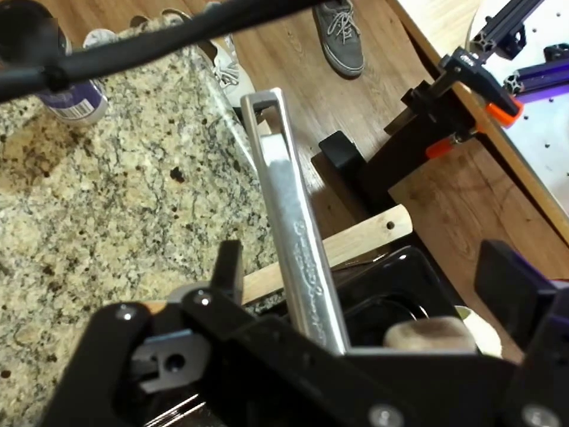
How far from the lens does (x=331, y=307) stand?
0.193 m

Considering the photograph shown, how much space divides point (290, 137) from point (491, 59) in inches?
16.24

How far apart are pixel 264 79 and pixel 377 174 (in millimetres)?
525

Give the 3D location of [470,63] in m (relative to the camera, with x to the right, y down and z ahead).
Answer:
(0.202, -0.164, 0.475)

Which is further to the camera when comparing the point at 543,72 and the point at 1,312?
the point at 543,72

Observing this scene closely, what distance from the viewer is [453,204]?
130.7 cm

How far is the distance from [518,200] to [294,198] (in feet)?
4.372

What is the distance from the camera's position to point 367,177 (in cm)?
107.6

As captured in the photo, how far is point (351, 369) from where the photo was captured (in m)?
0.080

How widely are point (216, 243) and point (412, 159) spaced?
53.2 centimetres

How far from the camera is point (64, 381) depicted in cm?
8.5

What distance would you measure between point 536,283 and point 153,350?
10.9cm

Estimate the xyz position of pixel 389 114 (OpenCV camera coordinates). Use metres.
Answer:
(0.320, -0.305, 1.336)

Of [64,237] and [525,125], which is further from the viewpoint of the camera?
[525,125]

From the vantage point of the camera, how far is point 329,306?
193 millimetres

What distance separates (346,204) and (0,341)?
1034mm

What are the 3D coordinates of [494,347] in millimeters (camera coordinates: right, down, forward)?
(180, 116, 375)

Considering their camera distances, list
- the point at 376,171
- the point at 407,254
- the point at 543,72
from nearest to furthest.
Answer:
1. the point at 407,254
2. the point at 543,72
3. the point at 376,171

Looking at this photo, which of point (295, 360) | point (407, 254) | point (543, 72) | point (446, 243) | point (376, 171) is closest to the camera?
point (295, 360)

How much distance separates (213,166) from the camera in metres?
0.372

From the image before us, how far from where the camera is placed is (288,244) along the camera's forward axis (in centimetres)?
19.7

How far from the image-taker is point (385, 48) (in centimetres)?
137.6

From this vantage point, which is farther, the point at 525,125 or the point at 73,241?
the point at 525,125
